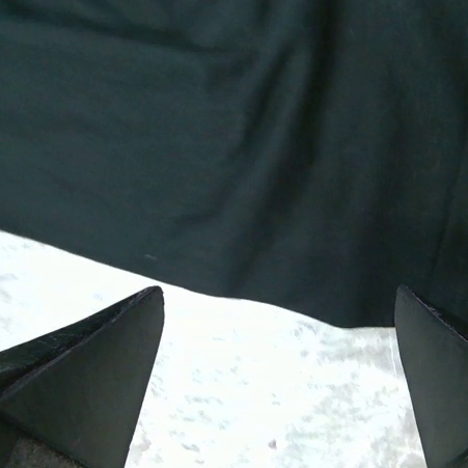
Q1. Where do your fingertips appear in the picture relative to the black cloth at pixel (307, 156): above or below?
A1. In the picture, the fingertips are below the black cloth at pixel (307, 156).

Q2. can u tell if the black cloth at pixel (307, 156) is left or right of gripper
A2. Hmm, right.

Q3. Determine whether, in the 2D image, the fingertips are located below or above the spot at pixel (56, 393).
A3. The fingertips appear above the spot at pixel (56, 393) in the 2D image.

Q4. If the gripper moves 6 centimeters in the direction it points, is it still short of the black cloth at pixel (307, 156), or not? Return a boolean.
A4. true

